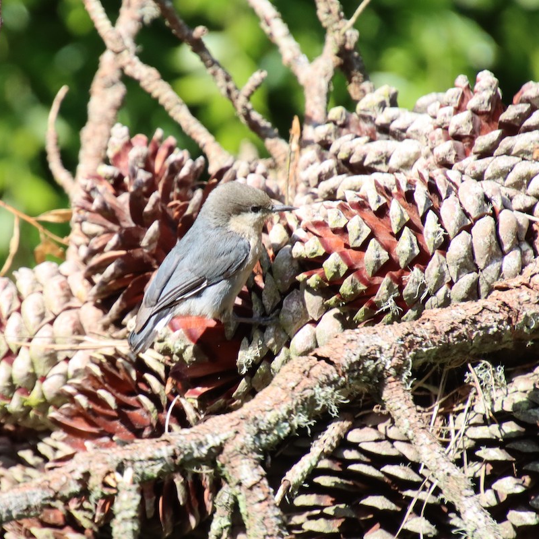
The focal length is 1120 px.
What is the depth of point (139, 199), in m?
0.477
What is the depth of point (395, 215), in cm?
43.0
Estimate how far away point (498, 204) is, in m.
0.434
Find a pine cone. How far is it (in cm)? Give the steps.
Location: (133, 217)
Edges: (98, 302), (169, 137)
Span in the image = sqrt((169 - 98)^2 + (302 - 137)^2) = 180 px
Actual span: about 7.7 cm
Depth = focal length * actual span / span in the image = 1120 * 7.7 / 180 = 47.9 cm
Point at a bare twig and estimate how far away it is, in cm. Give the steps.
Location: (55, 149)
Edges: (57, 90), (69, 199)
Span in the image = sqrt((69 - 57)^2 + (199 - 90)^2) = 110 px
Actual span: about 5.7 cm
Depth = focal length * actual span / span in the image = 1120 * 5.7 / 110 = 58.0 cm
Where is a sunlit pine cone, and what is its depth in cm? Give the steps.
Location: (352, 276)
Edges: (174, 370), (508, 202)
Span in the image = sqrt((508 - 174)^2 + (370 - 202)^2) = 374 px
Actual span: about 14.4 cm
Depth = focal length * actual span / span in the image = 1120 * 14.4 / 374 = 43.1 cm
